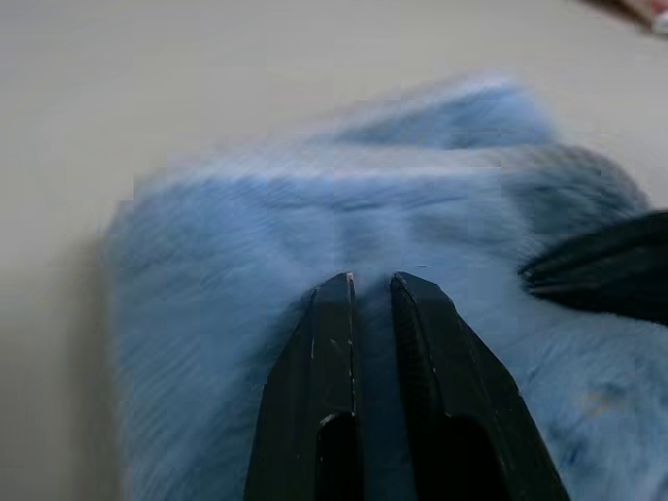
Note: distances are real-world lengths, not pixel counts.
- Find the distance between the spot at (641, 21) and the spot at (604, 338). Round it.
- Estimated: 48 centimetres.
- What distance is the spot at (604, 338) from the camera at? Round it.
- 10 centimetres, roughly.
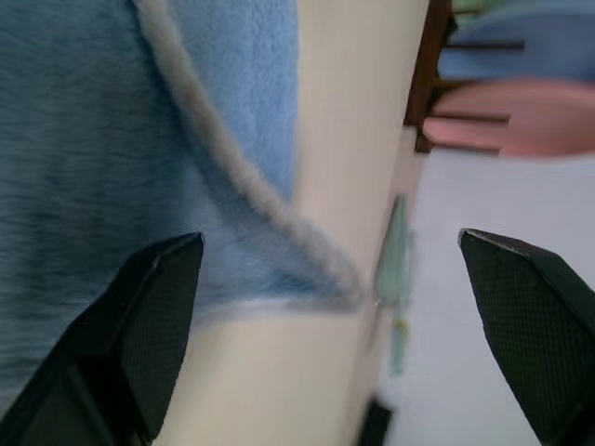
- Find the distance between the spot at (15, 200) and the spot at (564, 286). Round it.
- Estimated: 11 centimetres.
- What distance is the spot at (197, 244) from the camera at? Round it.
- 9 centimetres, roughly.
